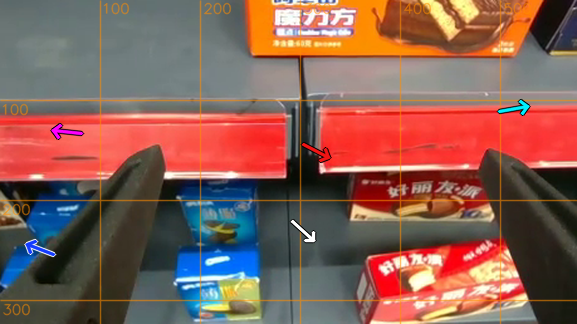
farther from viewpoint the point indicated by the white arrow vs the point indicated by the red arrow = The point indicated by the white arrow
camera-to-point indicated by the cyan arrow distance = 241 mm
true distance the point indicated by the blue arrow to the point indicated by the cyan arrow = 671 mm
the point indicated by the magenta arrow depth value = 238 mm
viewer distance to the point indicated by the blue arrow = 618 mm
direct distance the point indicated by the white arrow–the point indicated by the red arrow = 409 mm
